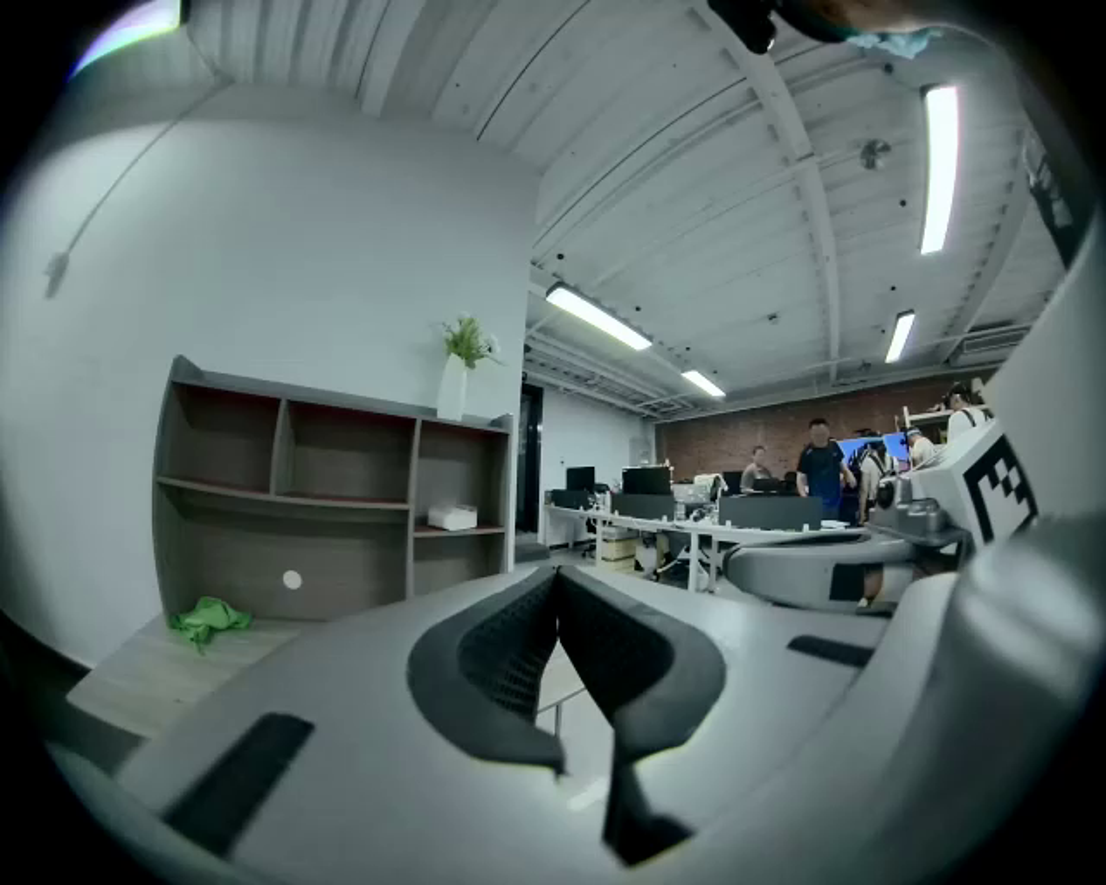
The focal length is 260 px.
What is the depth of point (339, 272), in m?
0.556
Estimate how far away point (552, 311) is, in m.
2.382
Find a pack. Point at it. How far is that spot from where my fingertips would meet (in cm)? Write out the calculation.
Where the fingertips would meet: at (571, 564), depth ≈ 11.0 cm
Pack: at (455, 517), depth ≈ 61.4 cm
Forward = object depth - fingertip depth = 61.4 - 11.0 = 50.4 cm
Right of the fingertips ≈ -25.1 cm
Down from the fingertips ≈ 12.8 cm
Total distance = sqrt(forward^2 + right^2 + down^2) = sqrt(50.4^2 + (-25.1)^2 + 12.8^2) = 57.7 cm
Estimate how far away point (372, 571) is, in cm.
57.2
